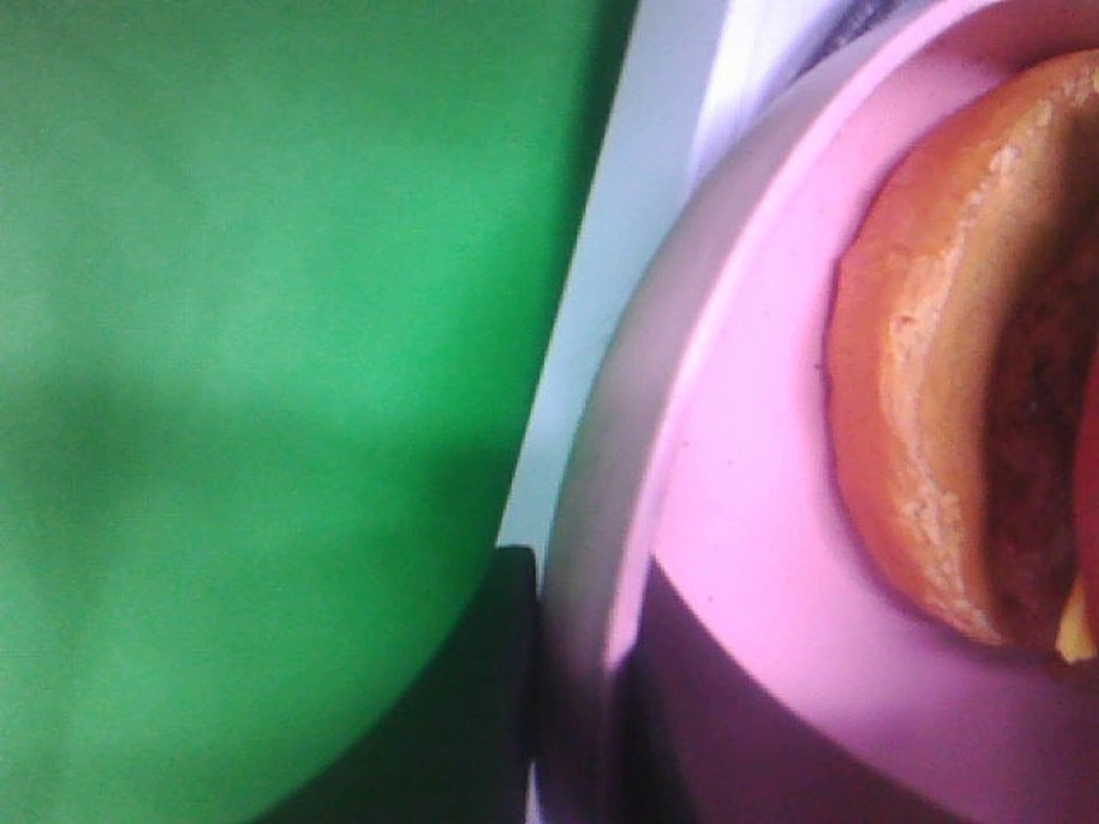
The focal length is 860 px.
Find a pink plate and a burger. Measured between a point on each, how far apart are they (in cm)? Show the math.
Pink plate: at (739, 481), depth: about 13.9 cm
Burger: at (962, 378), depth: about 12.9 cm
Difference across the image: about 3.5 cm
Depth difference = 13.9 - 12.9 = 1.0 cm
Distance = sqrt(difference across the image^2 + depth difference^2) = sqrt(3.5^2 + 1.0^2) = 3.6 cm
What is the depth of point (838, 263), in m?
0.142
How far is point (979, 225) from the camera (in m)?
0.126
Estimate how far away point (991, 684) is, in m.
0.179
